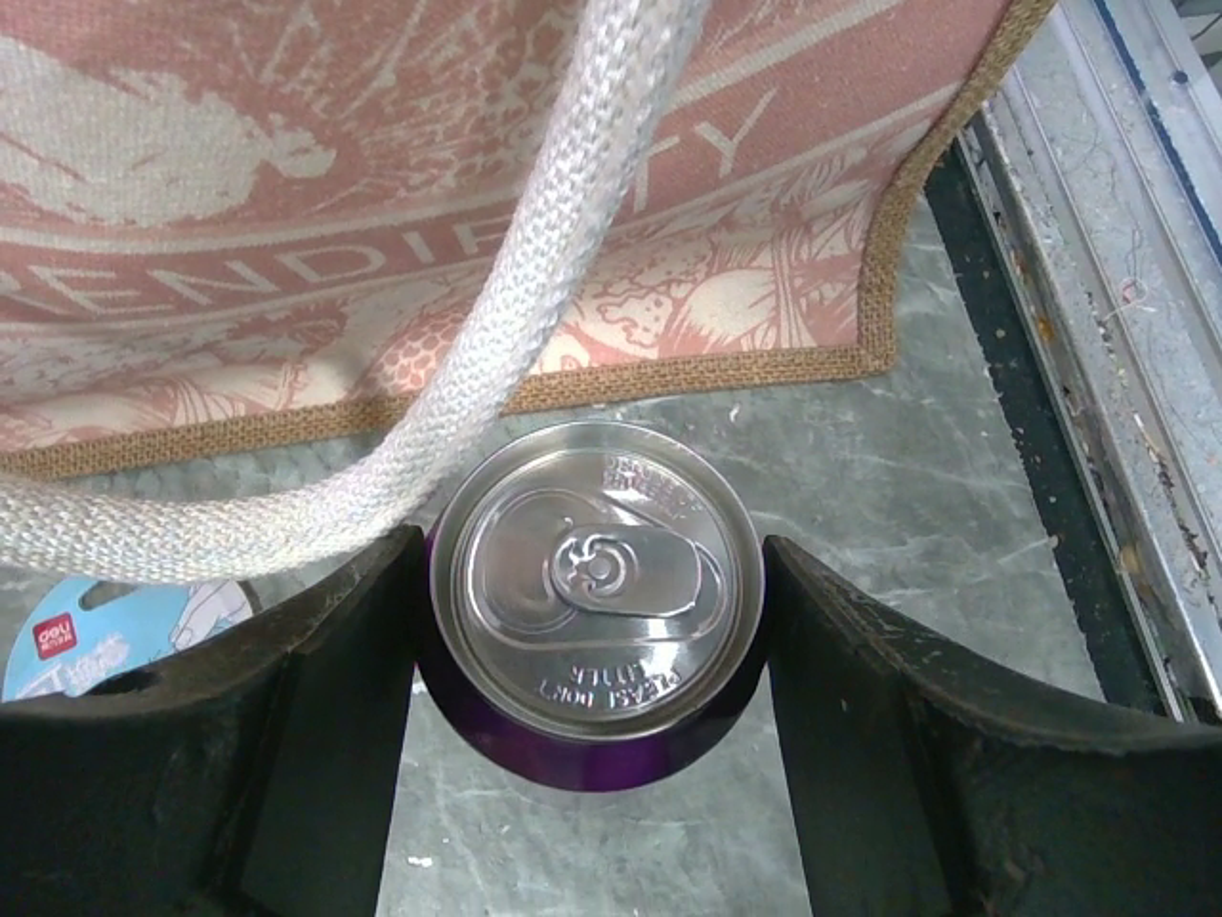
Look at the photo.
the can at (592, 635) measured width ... 53 mm
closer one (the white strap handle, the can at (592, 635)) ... the white strap handle
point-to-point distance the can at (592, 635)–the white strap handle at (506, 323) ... 50 mm
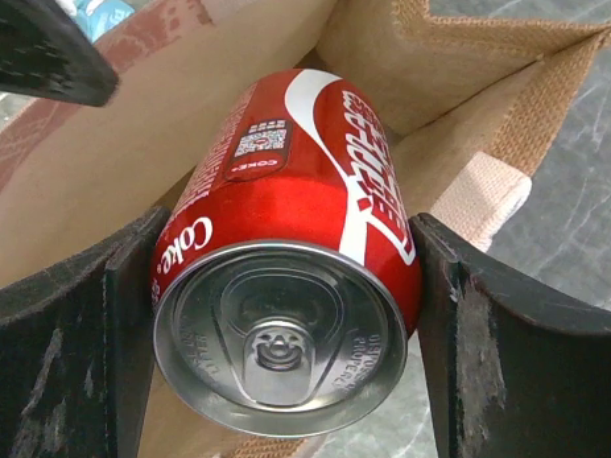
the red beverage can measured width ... 58 mm
